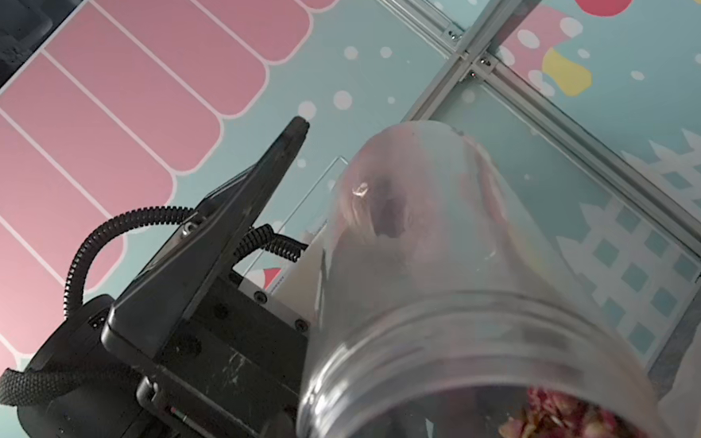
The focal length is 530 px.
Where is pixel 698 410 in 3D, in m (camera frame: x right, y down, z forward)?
(0.128, 0.064, 0.218)

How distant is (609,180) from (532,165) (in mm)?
110

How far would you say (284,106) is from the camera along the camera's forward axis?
0.794 m

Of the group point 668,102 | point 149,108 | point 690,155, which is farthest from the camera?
point 149,108

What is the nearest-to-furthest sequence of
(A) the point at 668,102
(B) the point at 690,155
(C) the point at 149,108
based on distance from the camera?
(A) the point at 668,102, (B) the point at 690,155, (C) the point at 149,108

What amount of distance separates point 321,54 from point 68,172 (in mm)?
414

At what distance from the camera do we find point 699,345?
229 mm

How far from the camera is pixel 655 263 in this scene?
2.717 feet

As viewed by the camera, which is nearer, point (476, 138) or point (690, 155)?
point (690, 155)

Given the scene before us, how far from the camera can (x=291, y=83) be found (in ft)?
2.614

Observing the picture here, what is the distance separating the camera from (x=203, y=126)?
78.2cm

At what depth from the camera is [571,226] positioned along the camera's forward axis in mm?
825

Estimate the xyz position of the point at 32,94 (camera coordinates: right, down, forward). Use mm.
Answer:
(-487, -178, 764)

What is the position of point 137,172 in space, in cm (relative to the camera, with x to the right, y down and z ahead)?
(-31.9, -6.8, 77.0)

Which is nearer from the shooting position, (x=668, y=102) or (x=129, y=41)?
(x=668, y=102)

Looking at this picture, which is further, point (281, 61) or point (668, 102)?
point (281, 61)

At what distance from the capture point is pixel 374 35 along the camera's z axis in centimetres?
81.2

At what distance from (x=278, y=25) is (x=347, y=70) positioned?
5.03 inches

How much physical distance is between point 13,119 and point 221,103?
1.033ft

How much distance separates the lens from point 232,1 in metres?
0.799

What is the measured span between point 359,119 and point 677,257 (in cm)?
50.1

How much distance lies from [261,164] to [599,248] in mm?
765

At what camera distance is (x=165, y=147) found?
776 millimetres
